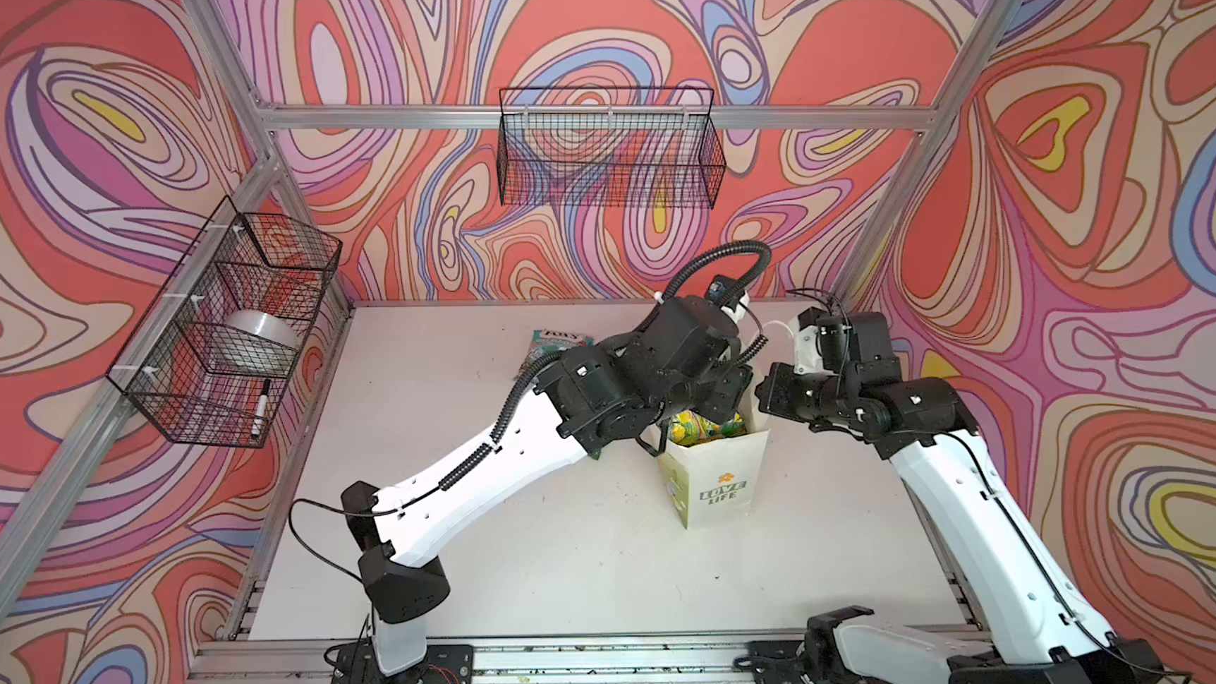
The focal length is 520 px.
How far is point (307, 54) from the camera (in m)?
0.855
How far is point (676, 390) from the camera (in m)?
0.486
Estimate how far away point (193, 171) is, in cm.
78.1
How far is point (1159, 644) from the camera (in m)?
0.589
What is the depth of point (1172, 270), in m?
0.573
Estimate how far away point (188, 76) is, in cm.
77.7
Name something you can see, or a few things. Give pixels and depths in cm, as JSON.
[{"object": "silver tape roll", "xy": [264, 327], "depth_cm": 74.8}]
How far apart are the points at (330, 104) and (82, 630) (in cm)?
83.8
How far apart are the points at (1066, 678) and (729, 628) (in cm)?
48.1
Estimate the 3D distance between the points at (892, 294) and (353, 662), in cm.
118.8
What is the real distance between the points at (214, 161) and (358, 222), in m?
0.303
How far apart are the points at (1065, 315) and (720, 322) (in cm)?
59.5
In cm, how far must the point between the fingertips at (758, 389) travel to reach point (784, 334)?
10.1
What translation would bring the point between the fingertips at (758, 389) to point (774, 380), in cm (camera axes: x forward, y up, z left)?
-10.8, 1.9, 2.0
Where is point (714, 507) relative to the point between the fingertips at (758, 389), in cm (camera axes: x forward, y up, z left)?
6.2, -19.2, 4.7
